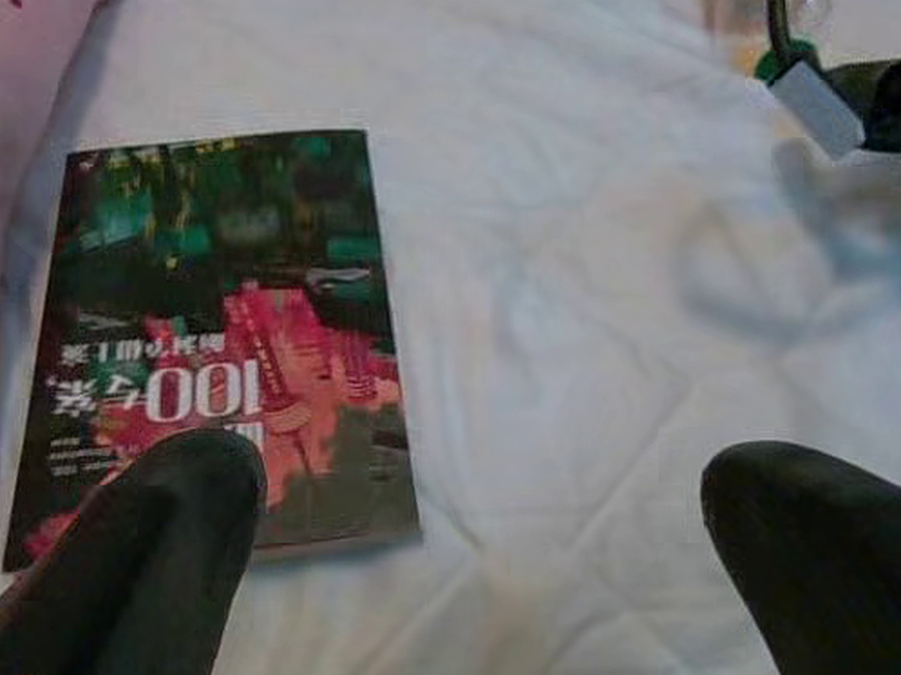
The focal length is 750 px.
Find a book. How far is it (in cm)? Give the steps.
Position in the image: (216, 297)
Opposite edges: (37, 361), (394, 336)
Size in pixels = sqrt((394 - 37)^2 + (361 - 336)^2) = 358 px
True size: about 14.8 cm
Distance from the camera = focal length * true size / size in pixels = 750 * 14.8 / 358 = 31.0 cm
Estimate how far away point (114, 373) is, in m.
0.301
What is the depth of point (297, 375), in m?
0.302
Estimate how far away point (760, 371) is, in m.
0.306
